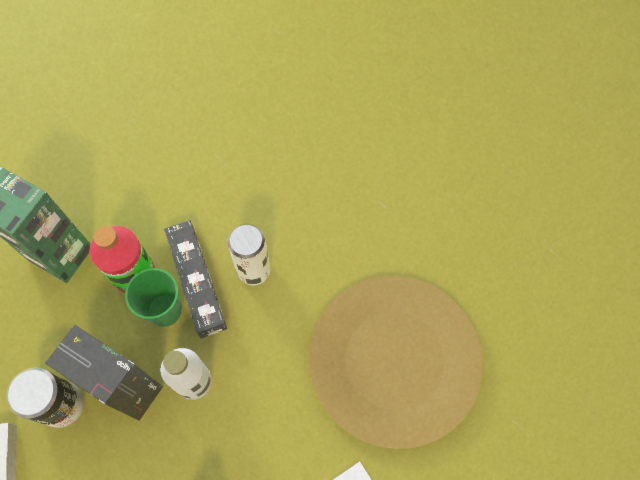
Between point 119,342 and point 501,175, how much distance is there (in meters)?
0.673

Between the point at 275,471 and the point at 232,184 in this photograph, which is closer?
the point at 275,471

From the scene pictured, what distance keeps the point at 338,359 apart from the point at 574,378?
35.5cm

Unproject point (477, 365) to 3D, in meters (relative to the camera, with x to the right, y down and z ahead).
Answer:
(0.234, 0.187, 1.026)

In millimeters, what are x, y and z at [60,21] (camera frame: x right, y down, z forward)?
(-477, -401, 1266)

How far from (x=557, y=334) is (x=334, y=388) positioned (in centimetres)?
35.4

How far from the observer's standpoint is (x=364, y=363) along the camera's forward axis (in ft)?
3.402

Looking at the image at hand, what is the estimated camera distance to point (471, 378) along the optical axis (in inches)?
40.15

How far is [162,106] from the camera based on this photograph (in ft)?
3.942

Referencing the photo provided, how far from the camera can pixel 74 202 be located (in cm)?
113.5

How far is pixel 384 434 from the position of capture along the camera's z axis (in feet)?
3.251

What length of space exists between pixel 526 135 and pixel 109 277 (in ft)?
2.378

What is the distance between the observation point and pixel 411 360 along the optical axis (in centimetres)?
103.9

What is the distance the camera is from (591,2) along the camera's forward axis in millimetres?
1287

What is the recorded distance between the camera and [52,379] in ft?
2.988

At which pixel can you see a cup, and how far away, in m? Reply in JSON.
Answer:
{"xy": [154, 297], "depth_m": 1.068}

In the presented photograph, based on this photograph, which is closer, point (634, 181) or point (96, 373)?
point (96, 373)

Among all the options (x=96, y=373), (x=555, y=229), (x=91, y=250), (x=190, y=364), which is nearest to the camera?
(x=96, y=373)
